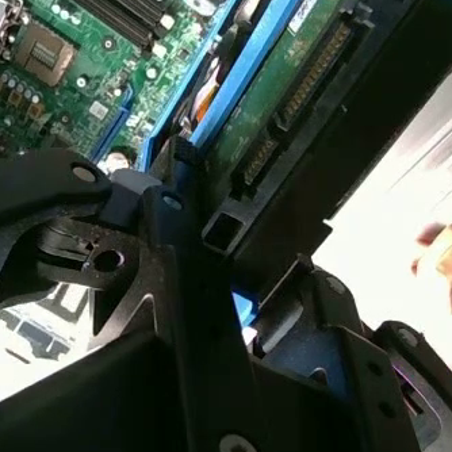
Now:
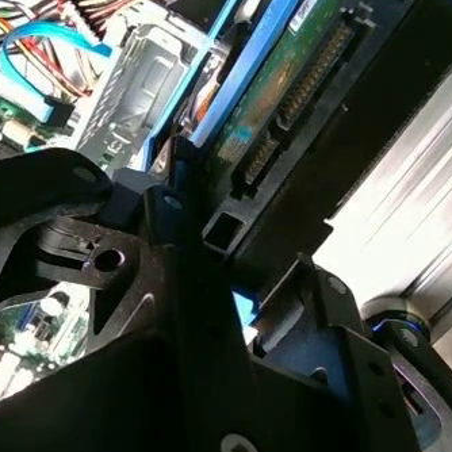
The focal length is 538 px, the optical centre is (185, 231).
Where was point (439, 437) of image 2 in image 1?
on the gripper
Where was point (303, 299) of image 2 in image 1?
on the gripper
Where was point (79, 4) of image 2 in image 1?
out of view
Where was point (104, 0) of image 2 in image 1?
out of view
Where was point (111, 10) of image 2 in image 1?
out of view
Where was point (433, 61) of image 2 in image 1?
on the gripper
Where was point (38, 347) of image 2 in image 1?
hidden
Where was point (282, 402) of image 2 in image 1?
on the gripper
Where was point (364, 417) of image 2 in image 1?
on the gripper
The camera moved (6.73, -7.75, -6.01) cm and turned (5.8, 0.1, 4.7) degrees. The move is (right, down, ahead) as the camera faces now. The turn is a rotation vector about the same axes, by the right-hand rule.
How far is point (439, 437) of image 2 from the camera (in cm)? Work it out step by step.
Same point in image 1: it moves with the camera, so can't triangulate
Estimated depth: about 10.6 cm
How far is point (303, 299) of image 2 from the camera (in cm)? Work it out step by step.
Same point in image 1: it moves with the camera, so can't triangulate
Estimated depth: about 12.5 cm
